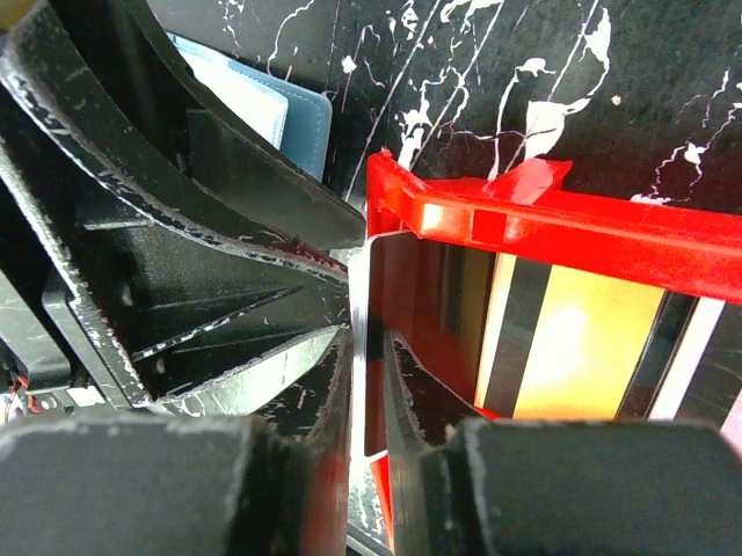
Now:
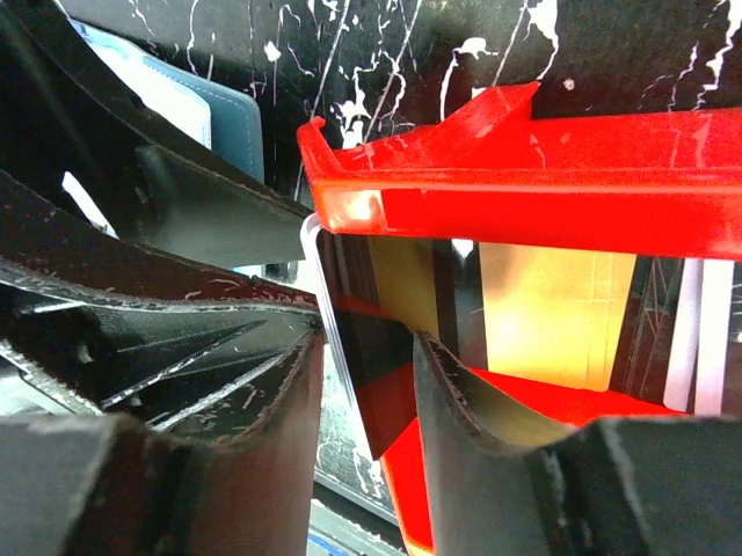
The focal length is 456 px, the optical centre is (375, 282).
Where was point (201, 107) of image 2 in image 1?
[279, 102]
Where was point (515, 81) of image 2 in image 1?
[568, 96]
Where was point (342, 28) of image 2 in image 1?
[417, 46]
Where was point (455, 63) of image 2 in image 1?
[515, 79]
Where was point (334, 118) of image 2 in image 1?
[397, 125]
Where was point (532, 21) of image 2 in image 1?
[588, 46]
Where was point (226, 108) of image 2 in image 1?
[302, 105]
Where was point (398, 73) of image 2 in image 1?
[462, 87]
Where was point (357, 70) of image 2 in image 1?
[425, 82]
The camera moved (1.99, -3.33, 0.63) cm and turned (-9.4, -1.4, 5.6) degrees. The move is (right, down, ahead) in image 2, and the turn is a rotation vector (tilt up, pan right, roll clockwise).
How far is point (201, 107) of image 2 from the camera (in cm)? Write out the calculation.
Same point in image 1: (279, 102)
Lens distortion: small
Corrected for the turn = (279, 102) rotated by (9.4, 1.4, -5.6) degrees = (261, 21)
Shift in y = 21 - 107 = -86 px
Pixels from centre = 21 - 282 = -261 px
Depth = (focal length * move down - pixels from centre * move ahead) / shift = (456 * (-3.33) - (-261) * 0.63) / (-86) = (-1518.48 - (-164.43)) / (-86) = -1354.05 / (-86) = 15.7 cm
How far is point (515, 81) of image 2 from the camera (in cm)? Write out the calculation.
Same point in image 1: (568, 96)
Lens distortion: small
Corrected for the turn = (568, 96) rotated by (9.4, 1.4, -5.6) degrees = (575, -22)
Shift in y = -22 - 81 = -103 px
Pixels from centre = -22 - 282 = -304 px
Depth = (focal length * move down - pixels from centre * move ahead) / shift = (456 * (-3.33) - (-304) * 0.63) / (-103) = (-1518.48 - (-191.52)) / (-103) = -1326.96 / (-103) = 12.9 cm
